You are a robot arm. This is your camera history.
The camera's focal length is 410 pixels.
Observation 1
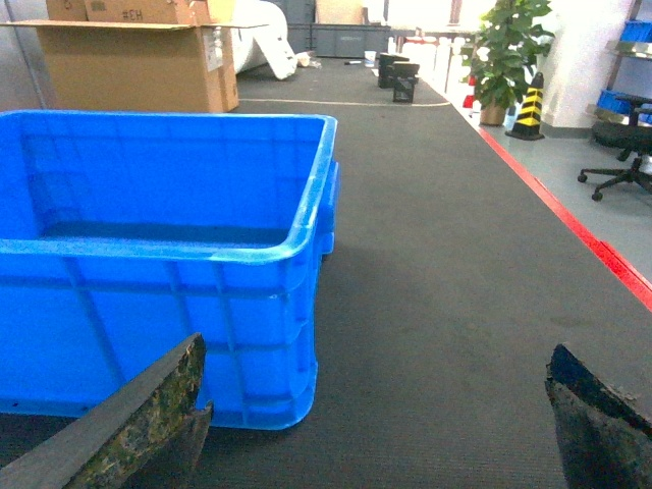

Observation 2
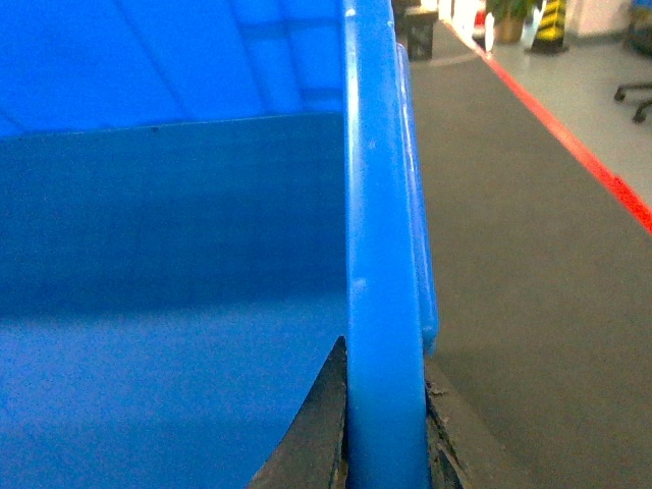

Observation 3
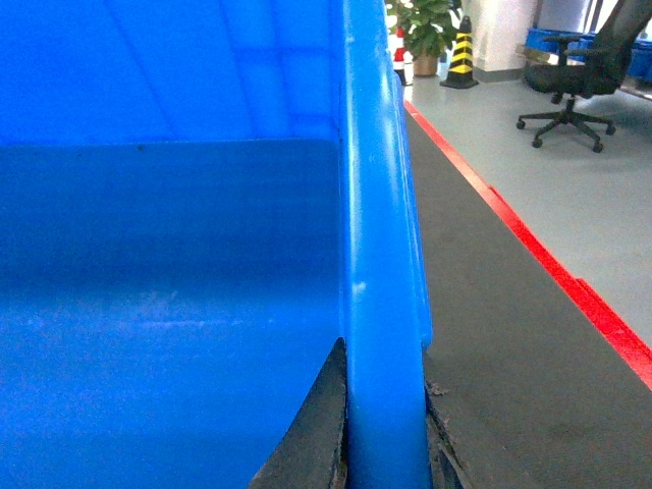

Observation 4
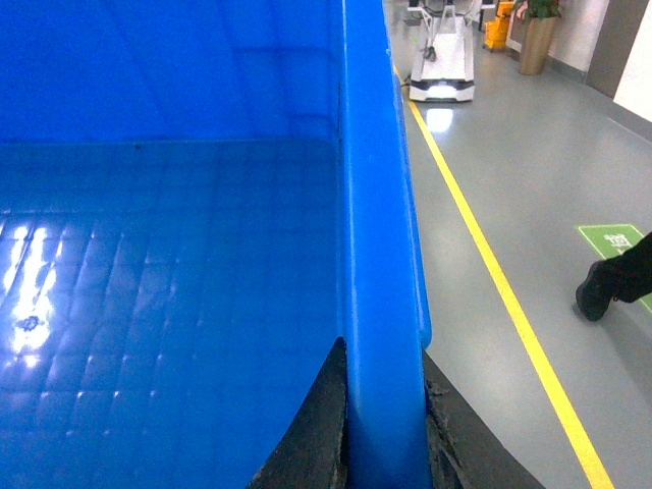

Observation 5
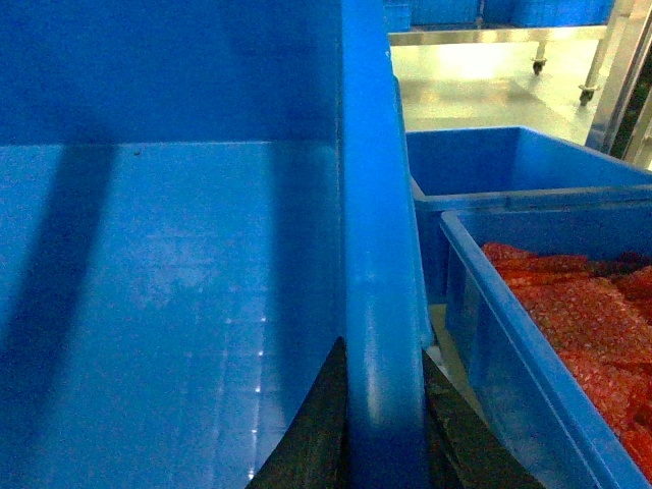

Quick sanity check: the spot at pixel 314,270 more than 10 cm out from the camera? Yes.
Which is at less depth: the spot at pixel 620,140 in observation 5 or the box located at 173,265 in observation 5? The box located at 173,265 in observation 5 is closer to the camera.
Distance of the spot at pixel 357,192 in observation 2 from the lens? I'd say 9.7 cm.
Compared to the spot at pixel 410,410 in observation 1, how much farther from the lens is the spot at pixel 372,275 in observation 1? The spot at pixel 372,275 in observation 1 sits 17.4 cm further back.
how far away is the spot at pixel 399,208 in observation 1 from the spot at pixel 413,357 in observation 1 About 35.7 cm.
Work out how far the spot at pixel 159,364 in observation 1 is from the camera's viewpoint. Approximately 8.6 cm.
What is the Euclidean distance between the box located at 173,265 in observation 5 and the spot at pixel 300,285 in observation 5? I'd say 8.6 cm.
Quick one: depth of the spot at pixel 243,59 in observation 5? The depth is 25.2 cm.
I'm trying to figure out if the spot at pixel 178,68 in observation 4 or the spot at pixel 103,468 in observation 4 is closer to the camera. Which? I'd say the spot at pixel 103,468 in observation 4.
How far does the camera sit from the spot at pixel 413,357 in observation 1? Its depth is about 39.2 cm.
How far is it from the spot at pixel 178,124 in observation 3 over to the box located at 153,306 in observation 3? About 13.7 cm.
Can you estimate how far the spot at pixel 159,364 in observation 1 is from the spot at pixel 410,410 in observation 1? Roughly 29.4 cm.
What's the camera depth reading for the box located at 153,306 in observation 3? Maybe 26.8 cm.
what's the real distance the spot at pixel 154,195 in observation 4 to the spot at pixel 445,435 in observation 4 Roughly 27.9 cm in a straight line.
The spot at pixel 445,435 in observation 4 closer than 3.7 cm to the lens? No.
